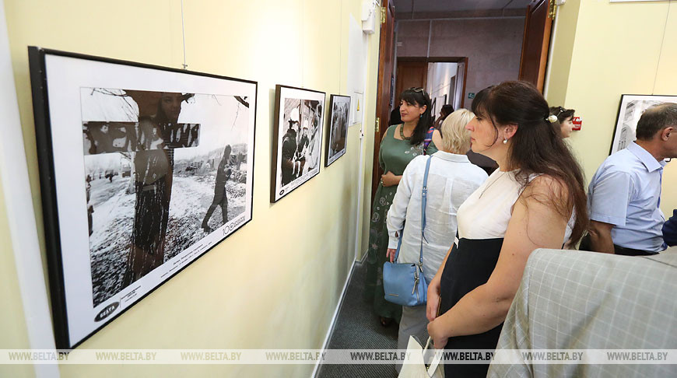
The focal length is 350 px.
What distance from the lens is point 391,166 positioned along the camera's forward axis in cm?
308

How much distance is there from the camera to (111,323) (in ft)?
2.26

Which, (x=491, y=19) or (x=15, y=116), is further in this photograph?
(x=491, y=19)

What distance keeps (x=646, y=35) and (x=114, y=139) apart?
458cm

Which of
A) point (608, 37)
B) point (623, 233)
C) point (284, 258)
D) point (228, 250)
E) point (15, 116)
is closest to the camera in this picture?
point (15, 116)

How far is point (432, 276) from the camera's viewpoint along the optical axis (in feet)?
7.65

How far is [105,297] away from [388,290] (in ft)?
5.98

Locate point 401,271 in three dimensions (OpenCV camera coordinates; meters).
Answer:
(0.40, 0.52, 2.25)

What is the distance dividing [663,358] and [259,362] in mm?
1348

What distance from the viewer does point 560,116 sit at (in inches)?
125

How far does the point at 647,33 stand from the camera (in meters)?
3.39

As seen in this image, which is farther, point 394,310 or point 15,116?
point 394,310

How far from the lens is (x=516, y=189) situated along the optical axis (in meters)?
1.27

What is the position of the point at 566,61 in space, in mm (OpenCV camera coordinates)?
(2364, -1321, 3666)

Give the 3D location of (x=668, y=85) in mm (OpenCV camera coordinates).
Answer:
(3198, -1001, 3426)

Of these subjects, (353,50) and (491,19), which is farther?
(491,19)

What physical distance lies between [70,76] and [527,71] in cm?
512

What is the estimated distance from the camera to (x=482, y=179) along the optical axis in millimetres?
2158

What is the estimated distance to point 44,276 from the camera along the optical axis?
0.54m

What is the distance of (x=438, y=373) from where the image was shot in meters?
1.29

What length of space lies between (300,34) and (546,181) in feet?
4.00

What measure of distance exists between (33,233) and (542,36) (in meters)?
4.83

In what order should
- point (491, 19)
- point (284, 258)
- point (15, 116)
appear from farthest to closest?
point (491, 19) > point (284, 258) > point (15, 116)
